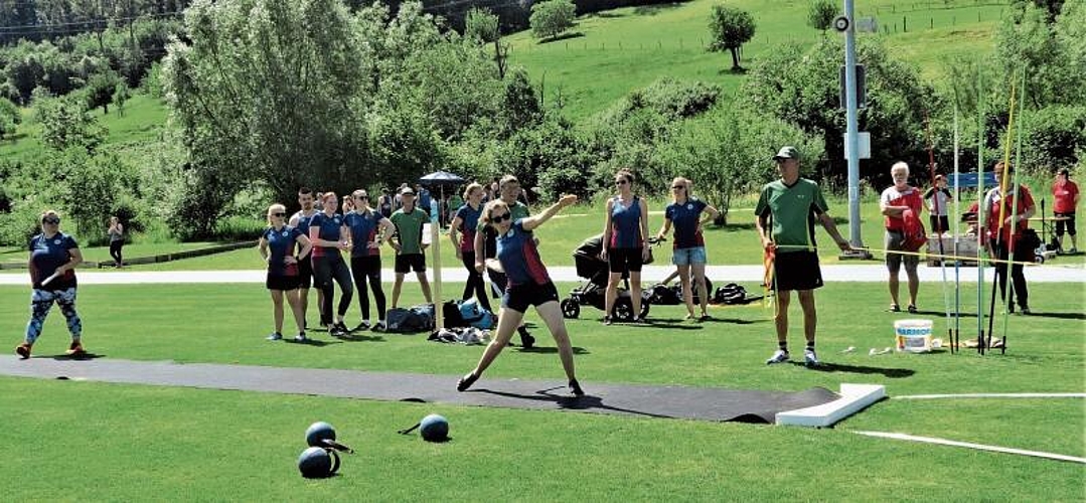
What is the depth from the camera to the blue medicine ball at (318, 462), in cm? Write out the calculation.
Opposite edges: (297, 462), (339, 462)
Physical span parallel to the image plane: about 28.6 cm
Span in the image = 339 - 297 = 42 px
Focal length: about 1170 px
Distance from the camera = focal length * physical span / span in the image = 1170 * 28.6 / 42 = 796.7 cm
